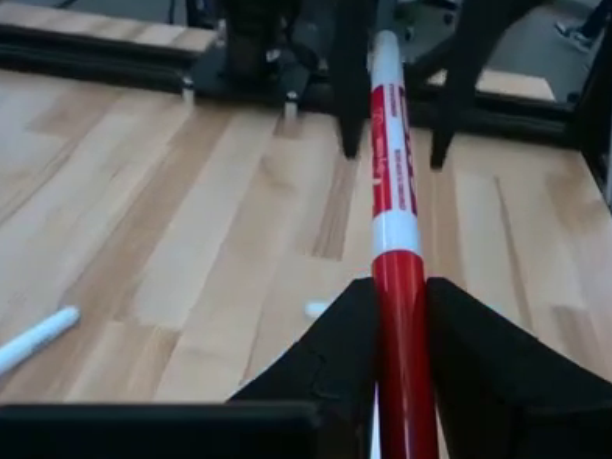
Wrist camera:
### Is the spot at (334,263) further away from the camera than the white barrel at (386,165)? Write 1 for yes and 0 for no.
1

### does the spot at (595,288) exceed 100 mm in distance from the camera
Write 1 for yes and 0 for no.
1

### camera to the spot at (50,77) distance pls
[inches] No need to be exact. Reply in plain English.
The spot at (50,77) sits 22 in from the camera.

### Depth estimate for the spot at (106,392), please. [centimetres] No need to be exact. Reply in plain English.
The camera is separated from the spot at (106,392) by 28 cm.

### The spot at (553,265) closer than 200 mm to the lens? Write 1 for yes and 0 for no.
0

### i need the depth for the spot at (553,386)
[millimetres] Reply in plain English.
The range from the camera to the spot at (553,386) is 59 mm.

